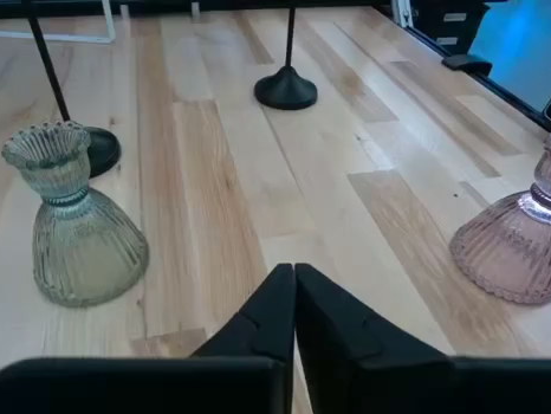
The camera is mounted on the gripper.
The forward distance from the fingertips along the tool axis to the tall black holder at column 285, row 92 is 0.315 m.
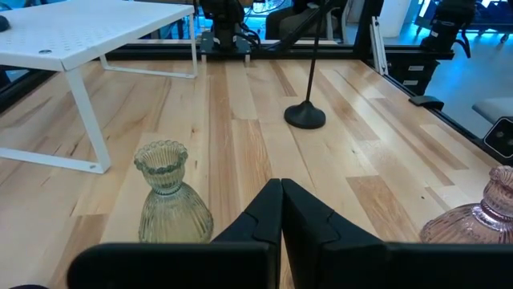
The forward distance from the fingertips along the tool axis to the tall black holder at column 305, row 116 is 0.305 m.
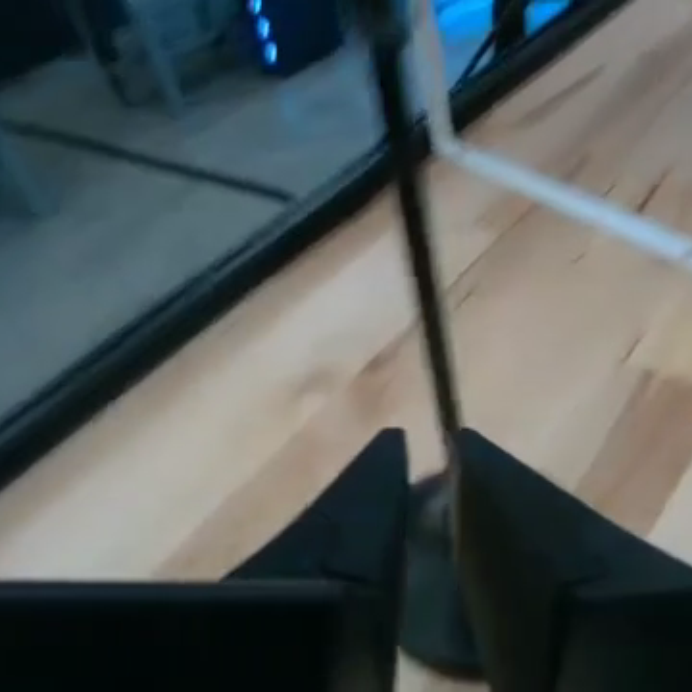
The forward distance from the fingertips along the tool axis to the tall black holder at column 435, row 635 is 0.039 m.
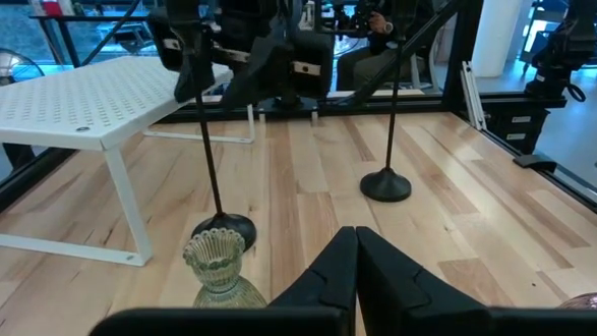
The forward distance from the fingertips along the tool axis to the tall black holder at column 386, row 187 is 0.304 m.
